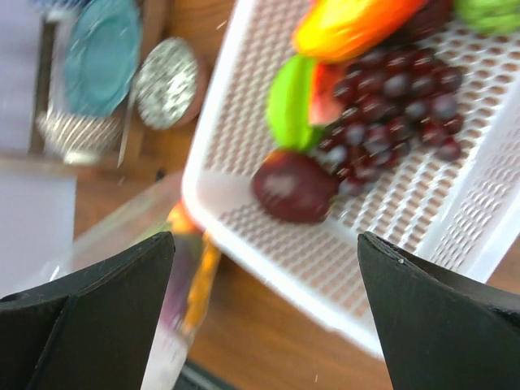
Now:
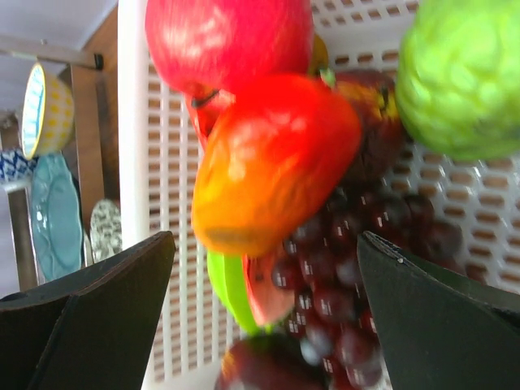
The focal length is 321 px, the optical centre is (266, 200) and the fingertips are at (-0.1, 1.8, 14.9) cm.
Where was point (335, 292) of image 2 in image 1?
[379, 101]
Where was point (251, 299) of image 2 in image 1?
[314, 103]
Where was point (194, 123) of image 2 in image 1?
out of view
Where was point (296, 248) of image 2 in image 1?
[357, 72]
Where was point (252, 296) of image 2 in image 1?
[315, 101]
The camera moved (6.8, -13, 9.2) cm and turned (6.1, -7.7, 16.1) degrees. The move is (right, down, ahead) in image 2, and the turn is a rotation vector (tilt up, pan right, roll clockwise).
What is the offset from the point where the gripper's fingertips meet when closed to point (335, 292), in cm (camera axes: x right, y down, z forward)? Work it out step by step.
Same point in image 1: (379, 101)
Lens distortion: small
Without the rotation = (379, 101) rotated by (-6.1, 7.7, -16.1) degrees = (396, 99)
Parallax in y = 99 - 292 = -193 px
Pixels from centre = 99 - 200 = -101 px
Depth = (focal length * move down - pixels from centre * move ahead) / parallax = (321 * (-13) - (-101) * 9.2) / (-193) = (-4173 - (-929.2)) / (-193) = -3243.8 / (-193) = 16.8 cm
Right of the camera = (x - centre x) * depth / focal length = (335 - 266) * 16.8 / 321 = 3.6 cm
Down from the camera = (y - centre y) * depth / focal length = (292 - 200) * 16.8 / 321 = 4.8 cm
From the fingertips = (right, down, depth) - fingertips = (3.6, 4.8, 16.8) - (-0.1, 1.8, 14.9) = (3.7, 3.0, 1.9) cm
Would the fingertips close on that exact spot? no
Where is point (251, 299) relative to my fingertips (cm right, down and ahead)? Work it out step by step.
Same point in image 1: (314, 103)
Lens distortion: small
Without the rotation = (314, 103) rotated by (-6.1, 7.7, -16.1) degrees = (332, 122)
Parallax in y = 122 - 299 = -177 px
Pixels from centre = 122 - 200 = -78 px
Depth = (focal length * move down - pixels from centre * move ahead) / parallax = (321 * (-13) - (-78) * 9.2) / (-177) = (-4173 - (-717.6)) / (-177) = -3455.4 / (-177) = 19.5 cm
Right of the camera = (x - centre x) * depth / focal length = (251 - 266) * 19.5 / 321 = -0.9 cm
Down from the camera = (y - centre y) * depth / focal length = (299 - 200) * 19.5 / 321 = 6.0 cm
From the fingertips = (right, down, depth) - fingertips = (-0.9, 6.0, 19.5) - (-0.1, 1.8, 14.9) = (-0.8, 4.2, 4.6) cm
Would the fingertips close on that exact spot? no
